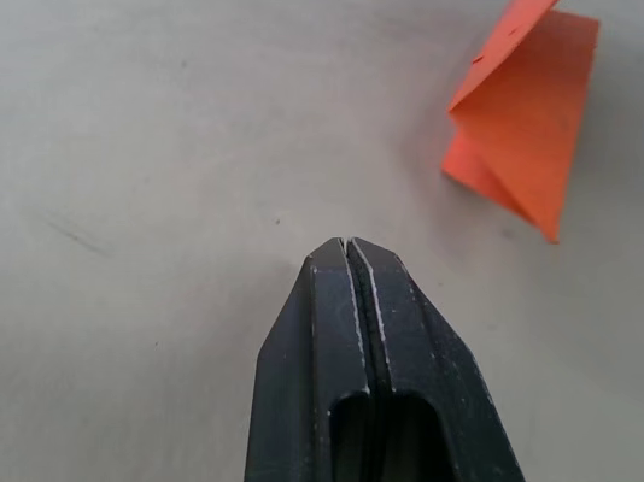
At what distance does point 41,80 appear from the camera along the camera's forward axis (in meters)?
0.155

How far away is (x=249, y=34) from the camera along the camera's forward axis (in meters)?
0.189

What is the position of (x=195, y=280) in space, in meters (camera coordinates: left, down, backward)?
(0.033, 0.010, -0.122)

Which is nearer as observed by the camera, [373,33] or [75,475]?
[75,475]

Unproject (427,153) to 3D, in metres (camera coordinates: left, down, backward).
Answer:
(-0.037, -0.031, -0.166)

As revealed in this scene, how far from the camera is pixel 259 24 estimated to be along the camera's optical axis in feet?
0.638

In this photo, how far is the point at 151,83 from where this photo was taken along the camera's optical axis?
0.535ft

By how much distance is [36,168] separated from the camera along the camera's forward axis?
5.29 inches

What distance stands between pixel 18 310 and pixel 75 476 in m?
0.041

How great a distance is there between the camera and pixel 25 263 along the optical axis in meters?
0.117

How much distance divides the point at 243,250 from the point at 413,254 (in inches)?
1.92

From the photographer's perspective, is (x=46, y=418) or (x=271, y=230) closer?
(x=46, y=418)

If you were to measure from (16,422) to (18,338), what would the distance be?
19 millimetres

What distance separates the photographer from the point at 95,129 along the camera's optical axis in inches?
5.77

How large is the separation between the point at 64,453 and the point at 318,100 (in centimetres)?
13.3

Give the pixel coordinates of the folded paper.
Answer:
[525,105]

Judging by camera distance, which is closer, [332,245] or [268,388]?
[268,388]

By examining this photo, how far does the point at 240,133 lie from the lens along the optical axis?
0.514ft
